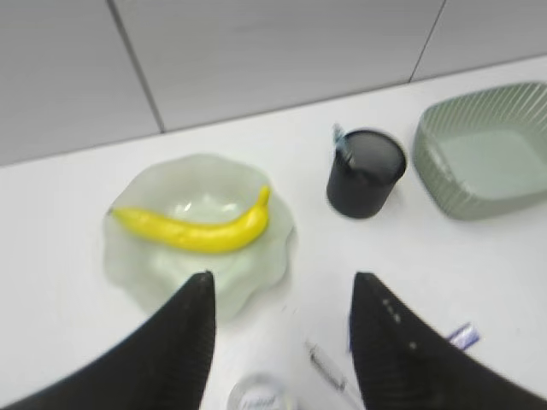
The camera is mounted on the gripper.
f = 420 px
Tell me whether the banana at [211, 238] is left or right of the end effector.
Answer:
left
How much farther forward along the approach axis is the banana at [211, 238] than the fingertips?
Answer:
roughly 0.342 m
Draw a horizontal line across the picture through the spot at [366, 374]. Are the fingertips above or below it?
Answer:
above
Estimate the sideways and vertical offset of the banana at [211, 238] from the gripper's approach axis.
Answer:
0.078 m to the left, then 0.157 m down
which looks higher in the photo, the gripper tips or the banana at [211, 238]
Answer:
the banana at [211, 238]
